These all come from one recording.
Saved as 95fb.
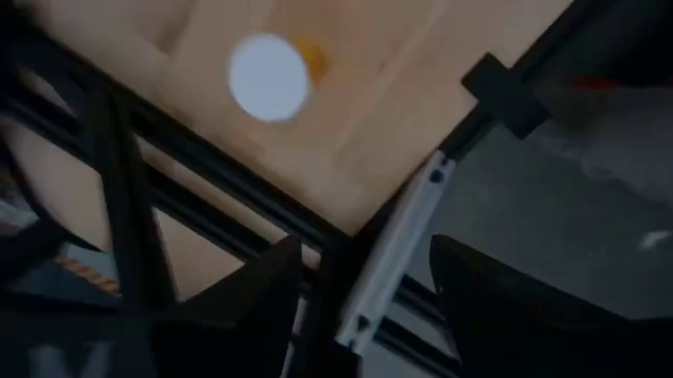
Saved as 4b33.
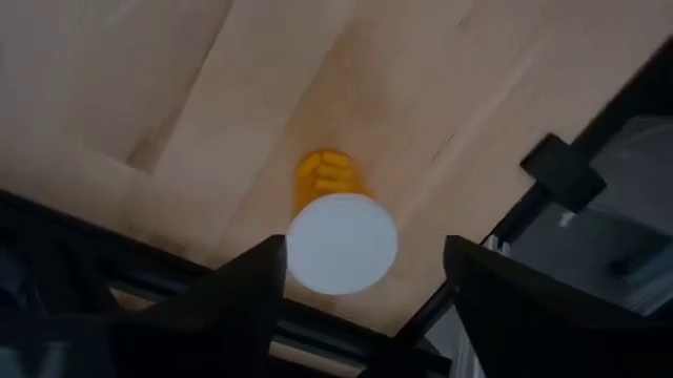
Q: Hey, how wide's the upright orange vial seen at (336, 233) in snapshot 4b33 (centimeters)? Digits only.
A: 4.0
